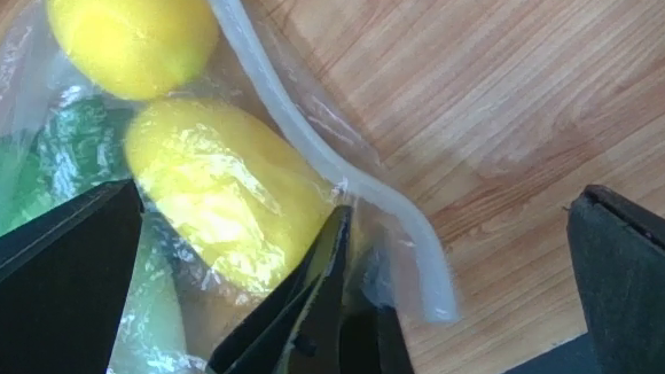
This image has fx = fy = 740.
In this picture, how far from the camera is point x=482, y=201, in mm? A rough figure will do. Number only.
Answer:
309
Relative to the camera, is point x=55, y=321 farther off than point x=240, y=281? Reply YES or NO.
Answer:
NO.
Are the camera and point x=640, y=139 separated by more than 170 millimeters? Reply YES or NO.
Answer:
YES.
